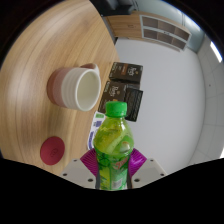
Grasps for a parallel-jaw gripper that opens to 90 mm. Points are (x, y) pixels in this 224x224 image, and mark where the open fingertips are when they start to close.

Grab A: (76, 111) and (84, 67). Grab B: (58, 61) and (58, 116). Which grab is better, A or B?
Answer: A

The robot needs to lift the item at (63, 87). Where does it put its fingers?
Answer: [[73, 112], [81, 64]]

